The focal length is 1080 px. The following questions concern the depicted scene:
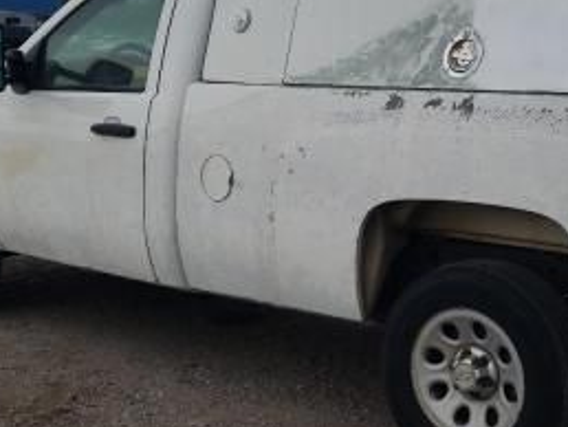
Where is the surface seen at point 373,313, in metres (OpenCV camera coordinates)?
(0.36, 0.40, 4.35)

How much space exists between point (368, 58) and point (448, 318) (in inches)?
41.3

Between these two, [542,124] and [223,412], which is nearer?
[542,124]

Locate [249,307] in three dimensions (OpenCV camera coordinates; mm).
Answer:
(-191, 544, 6365)

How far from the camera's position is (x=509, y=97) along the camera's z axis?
3751 mm

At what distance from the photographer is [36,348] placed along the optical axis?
5653mm

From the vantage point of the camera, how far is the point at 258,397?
16.3 feet

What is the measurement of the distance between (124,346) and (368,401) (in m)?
1.45

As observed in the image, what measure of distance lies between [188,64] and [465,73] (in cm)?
144

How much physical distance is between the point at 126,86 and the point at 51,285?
2175 millimetres

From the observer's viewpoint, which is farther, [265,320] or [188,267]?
[265,320]

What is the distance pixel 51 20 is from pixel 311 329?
212 centimetres

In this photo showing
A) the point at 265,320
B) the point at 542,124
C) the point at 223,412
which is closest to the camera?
the point at 542,124

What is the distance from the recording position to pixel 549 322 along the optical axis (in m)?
3.68

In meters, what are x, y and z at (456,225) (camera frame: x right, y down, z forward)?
(0.67, 0.05, 4.18)

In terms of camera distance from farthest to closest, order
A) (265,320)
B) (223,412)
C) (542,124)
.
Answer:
(265,320), (223,412), (542,124)

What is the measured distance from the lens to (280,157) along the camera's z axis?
4.38 metres

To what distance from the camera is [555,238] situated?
390 cm

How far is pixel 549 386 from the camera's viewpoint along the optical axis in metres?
3.69

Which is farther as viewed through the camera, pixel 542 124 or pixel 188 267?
pixel 188 267

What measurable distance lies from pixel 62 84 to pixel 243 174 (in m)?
1.41

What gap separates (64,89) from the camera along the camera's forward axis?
545 centimetres

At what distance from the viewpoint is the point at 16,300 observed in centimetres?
653
